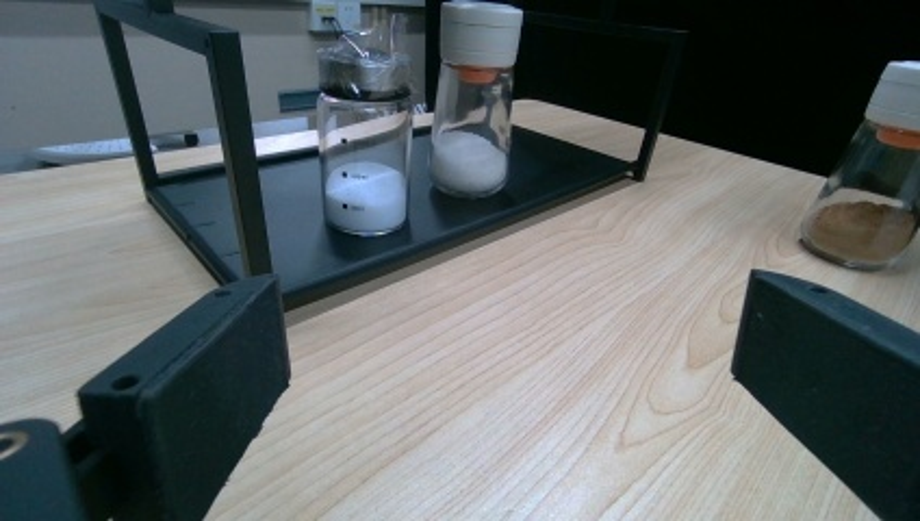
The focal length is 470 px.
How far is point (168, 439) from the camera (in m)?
0.063
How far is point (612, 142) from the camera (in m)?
0.680
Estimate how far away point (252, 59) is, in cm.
159.0
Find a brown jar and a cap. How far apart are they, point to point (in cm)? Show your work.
Brown jar: at (875, 172), depth ≈ 36.1 cm
Cap: at (480, 35), depth ≈ 37.2 cm
Gap in the image plane ≈ 32.3 cm
Depth gap = 37.2 - 36.1 = 1.1 cm
Distance = √(gap in the image plane² + depth gap²) = √(32.3² + 1.1²) = 32.3 cm
